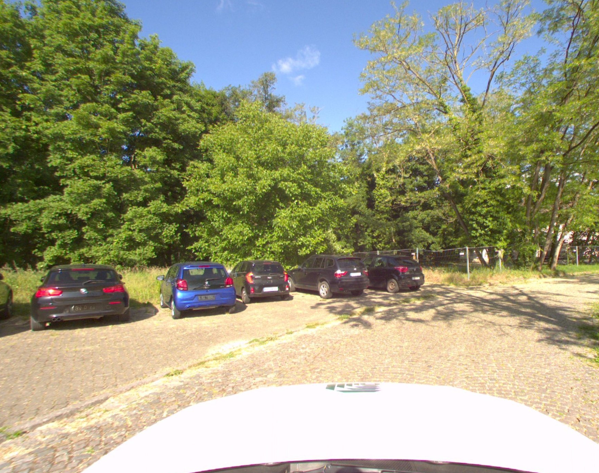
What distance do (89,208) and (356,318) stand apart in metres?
16.7

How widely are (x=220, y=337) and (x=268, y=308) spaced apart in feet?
11.7

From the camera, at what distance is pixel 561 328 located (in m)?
6.13

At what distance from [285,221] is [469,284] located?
33.8 ft

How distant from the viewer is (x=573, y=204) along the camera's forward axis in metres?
20.1

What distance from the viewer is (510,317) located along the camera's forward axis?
7428 mm

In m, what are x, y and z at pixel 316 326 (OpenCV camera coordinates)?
(0.44, 2.08, 7.65)

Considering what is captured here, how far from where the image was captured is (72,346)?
6619 millimetres

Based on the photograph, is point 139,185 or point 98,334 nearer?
point 98,334

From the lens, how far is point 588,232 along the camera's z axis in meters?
25.9

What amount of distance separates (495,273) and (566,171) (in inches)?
275

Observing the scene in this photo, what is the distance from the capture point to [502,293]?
12188mm

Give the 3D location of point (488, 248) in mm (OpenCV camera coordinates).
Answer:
(12076, 716, 19498)

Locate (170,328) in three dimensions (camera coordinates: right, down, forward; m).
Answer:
(-2.83, 2.06, 7.91)

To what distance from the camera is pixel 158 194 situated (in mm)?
22291

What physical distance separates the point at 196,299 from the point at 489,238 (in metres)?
17.1

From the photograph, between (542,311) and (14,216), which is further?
(14,216)

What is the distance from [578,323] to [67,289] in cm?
1125

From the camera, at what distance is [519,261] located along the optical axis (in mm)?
19395

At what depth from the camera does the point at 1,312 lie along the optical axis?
9.44 metres

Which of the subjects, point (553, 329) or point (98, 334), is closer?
point (553, 329)

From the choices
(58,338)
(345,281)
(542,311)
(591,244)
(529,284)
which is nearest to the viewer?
(58,338)

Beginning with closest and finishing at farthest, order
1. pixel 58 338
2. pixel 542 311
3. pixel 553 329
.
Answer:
pixel 553 329, pixel 58 338, pixel 542 311
